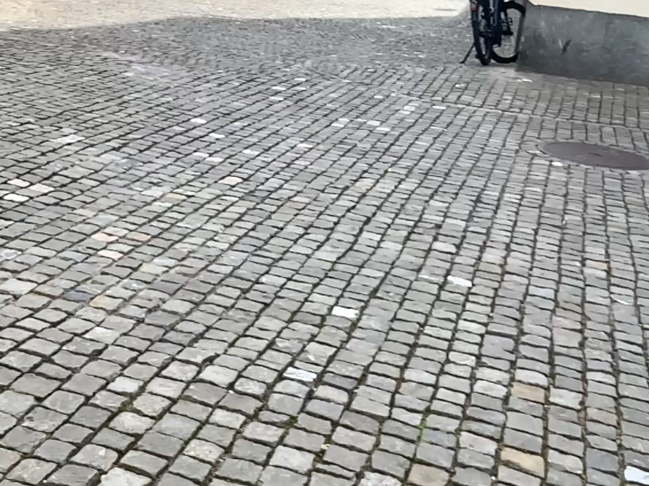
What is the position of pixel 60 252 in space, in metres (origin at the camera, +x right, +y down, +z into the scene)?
(-1.05, 0.04, 3.81)

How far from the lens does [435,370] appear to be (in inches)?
128

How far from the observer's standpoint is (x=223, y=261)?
3978mm

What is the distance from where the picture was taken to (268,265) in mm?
3997

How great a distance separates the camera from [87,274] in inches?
143

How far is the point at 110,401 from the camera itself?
2.72 metres

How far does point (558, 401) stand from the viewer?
10.4 feet

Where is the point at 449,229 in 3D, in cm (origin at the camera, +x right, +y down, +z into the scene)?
(61, -7, 482)

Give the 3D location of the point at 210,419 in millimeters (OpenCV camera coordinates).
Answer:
(-321, 494, 2713)

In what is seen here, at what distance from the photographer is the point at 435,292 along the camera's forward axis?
396 centimetres

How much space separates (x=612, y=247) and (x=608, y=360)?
4.79 ft

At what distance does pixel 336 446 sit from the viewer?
268 centimetres

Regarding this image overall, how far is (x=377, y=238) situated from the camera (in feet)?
14.9
